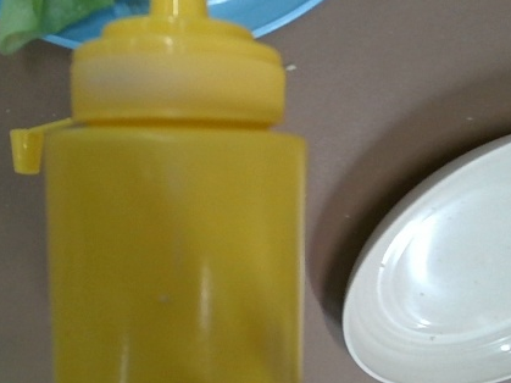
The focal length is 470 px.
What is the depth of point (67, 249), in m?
0.076
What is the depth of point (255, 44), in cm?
7.8
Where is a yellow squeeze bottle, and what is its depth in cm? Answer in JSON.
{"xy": [173, 188], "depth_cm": 7.0}
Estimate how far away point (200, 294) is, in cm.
7.3
